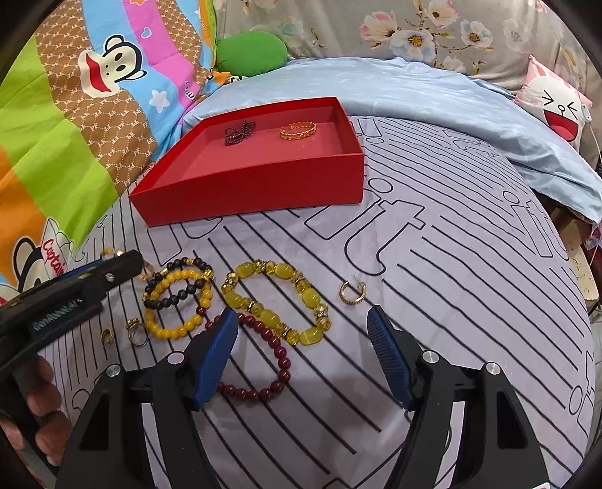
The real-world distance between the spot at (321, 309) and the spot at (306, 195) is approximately 0.102 meters.
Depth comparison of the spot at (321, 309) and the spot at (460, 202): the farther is the spot at (460, 202).
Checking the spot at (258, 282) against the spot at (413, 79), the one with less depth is the spot at (258, 282).
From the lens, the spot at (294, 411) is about 0.110 meters away.
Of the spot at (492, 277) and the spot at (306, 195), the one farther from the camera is the spot at (306, 195).
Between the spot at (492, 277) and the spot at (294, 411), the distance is 0.171 meters.
